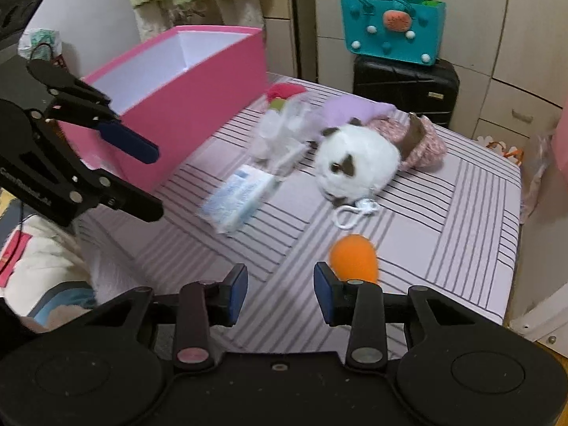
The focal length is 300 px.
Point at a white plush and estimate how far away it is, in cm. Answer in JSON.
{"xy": [374, 156], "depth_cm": 26.0}
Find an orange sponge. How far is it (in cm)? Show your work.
Location: (353, 254)
Endpoints: (329, 256), (377, 259)
Apparent span = √((377 - 329)² + (259 - 256)²) = 48 px
Real span ≈ 3.9 cm
Depth = focal length × real span / apparent span = 300 × 3.9 / 48 = 24.4 cm
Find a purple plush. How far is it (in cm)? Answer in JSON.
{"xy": [337, 111], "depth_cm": 35.1}
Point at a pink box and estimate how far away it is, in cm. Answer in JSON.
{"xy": [183, 82], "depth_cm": 31.2}
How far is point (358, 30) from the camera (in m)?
0.778
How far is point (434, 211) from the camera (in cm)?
28.7
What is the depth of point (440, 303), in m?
0.078
